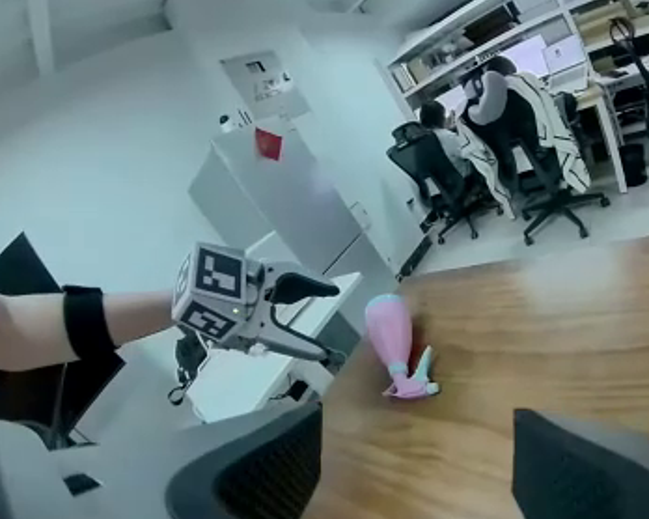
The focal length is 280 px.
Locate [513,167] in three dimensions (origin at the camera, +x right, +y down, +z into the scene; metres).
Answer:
(1.078, -0.576, 1.367)

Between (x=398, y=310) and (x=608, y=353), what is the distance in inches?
13.54

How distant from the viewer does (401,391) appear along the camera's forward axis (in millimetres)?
385

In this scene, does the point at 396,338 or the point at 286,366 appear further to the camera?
the point at 286,366

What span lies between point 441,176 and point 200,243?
2192 mm

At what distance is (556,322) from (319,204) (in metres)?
1.417

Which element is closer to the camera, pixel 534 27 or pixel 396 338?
pixel 396 338

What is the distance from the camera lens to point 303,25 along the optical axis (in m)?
2.306

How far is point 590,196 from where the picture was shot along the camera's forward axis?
1335mm

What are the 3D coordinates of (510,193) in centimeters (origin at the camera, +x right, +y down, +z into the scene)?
(119.6, -46.6, 156.7)

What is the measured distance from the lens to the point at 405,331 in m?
0.461

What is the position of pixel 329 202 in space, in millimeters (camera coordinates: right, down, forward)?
(20, -327, 1649)

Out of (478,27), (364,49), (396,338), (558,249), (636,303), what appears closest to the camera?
(636,303)

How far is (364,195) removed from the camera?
2.322m

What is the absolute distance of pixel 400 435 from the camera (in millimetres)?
340

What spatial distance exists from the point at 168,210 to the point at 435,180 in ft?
6.239

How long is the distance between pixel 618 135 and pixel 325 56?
2.632 metres

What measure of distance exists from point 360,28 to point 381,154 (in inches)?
70.08

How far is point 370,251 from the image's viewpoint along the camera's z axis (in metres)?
1.776

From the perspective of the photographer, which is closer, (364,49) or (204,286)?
(204,286)

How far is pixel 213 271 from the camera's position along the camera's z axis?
0.312 meters

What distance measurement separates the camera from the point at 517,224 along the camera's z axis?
1825mm

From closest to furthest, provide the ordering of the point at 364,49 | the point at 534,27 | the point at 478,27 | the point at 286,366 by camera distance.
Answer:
the point at 286,366, the point at 534,27, the point at 364,49, the point at 478,27
